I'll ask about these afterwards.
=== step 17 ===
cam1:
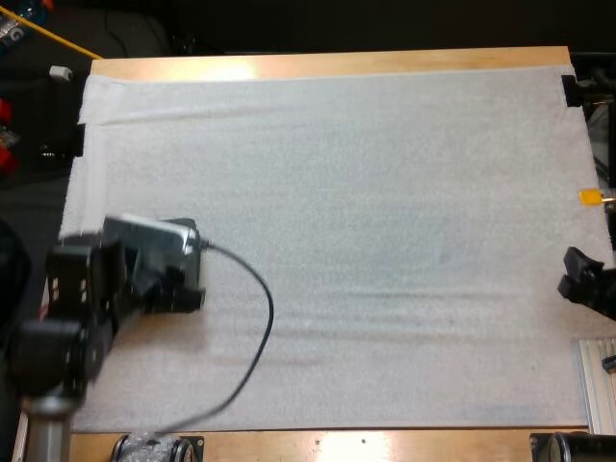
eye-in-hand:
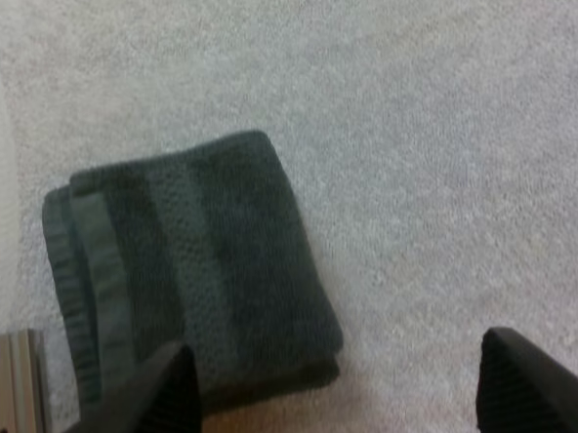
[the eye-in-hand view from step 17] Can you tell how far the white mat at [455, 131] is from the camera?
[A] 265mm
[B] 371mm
B
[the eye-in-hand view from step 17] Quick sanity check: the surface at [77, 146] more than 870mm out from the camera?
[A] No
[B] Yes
A
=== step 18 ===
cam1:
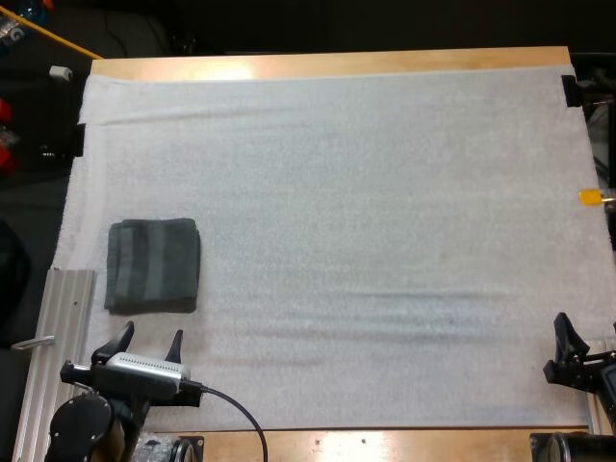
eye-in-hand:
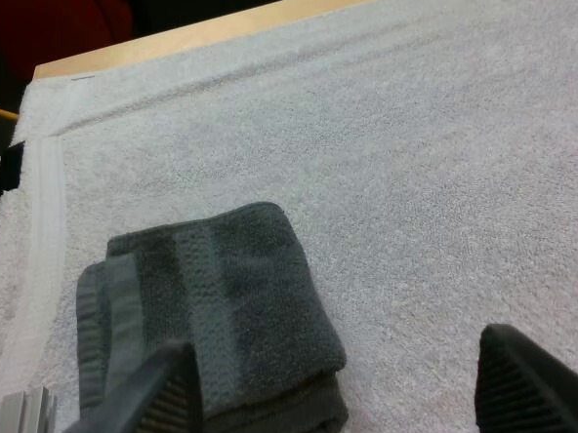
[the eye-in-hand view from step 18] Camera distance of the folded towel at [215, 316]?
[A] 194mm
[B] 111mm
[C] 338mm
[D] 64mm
C
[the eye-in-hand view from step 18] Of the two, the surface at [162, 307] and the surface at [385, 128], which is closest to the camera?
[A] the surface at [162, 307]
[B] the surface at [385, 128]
A
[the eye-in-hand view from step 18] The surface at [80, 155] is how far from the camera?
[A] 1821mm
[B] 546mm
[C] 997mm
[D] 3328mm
B
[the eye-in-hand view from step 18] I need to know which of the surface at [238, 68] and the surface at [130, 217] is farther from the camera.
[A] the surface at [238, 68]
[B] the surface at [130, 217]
A
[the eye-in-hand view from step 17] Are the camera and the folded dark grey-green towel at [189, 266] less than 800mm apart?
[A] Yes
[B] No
A
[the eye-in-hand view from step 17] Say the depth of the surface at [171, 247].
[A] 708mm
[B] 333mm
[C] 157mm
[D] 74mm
B
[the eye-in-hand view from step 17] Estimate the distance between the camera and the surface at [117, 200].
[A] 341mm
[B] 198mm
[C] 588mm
A
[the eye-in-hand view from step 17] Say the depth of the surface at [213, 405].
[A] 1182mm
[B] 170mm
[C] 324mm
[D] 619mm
C
